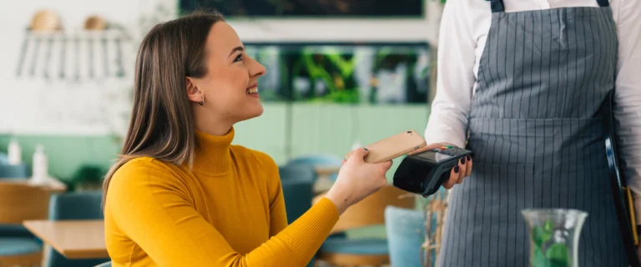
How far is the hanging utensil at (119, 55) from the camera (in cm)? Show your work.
Endpoints: (118, 38), (120, 77)
Real size: about 36.1 cm
Apparent size = sqrt((120 - 118)^2 + (77 - 38)^2) = 39 px
Focal length: about 710 px
Distance = focal length * real size / apparent size = 710 * 36.1 / 39 = 657.2 cm
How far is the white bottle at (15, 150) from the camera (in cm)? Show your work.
Endpoints: (13, 138), (13, 165)
Real size: about 21.4 cm
Apparent size = 165 - 138 = 27 px
Distance = focal length * real size / apparent size = 710 * 21.4 / 27 = 562.7 cm
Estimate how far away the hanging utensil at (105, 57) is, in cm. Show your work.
Endpoints: (104, 37), (106, 76)
Real size: about 37.1 cm
Apparent size = sqrt((106 - 104)^2 + (76 - 37)^2) = 39 px
Distance = focal length * real size / apparent size = 710 * 37.1 / 39 = 675.4 cm
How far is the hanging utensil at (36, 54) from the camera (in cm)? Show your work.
Endpoints: (39, 37), (31, 76)
Real size: about 37.5 cm
Apparent size = sqrt((39 - 31)^2 + (76 - 37)^2) = 40 px
Distance = focal length * real size / apparent size = 710 * 37.5 / 40 = 665.6 cm
